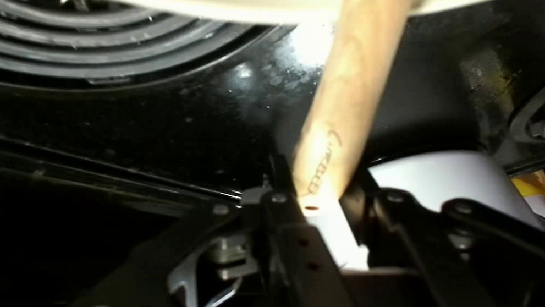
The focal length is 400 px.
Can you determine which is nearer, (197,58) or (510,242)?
(510,242)

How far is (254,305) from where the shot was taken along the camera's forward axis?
0.434 meters

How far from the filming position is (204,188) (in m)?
0.386

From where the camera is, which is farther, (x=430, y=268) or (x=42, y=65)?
(x=42, y=65)

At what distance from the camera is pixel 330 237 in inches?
15.07

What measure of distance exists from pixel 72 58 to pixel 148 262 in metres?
0.121

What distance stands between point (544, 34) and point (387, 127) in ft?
0.408

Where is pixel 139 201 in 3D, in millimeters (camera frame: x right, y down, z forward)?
(-110, 40, 328)

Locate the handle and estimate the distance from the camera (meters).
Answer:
(364, 65), 0.131 meters

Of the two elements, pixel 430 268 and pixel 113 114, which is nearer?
pixel 430 268

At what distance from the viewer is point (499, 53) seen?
0.915 ft

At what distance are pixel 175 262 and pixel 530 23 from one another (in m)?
0.261

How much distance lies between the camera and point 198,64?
0.210 metres

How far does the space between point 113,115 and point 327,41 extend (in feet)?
0.447

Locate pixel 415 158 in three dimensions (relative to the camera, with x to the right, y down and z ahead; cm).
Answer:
(13.0, 0.4, 38.1)

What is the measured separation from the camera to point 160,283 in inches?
3.48

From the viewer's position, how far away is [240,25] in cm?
18.3

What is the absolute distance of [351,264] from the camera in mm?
361
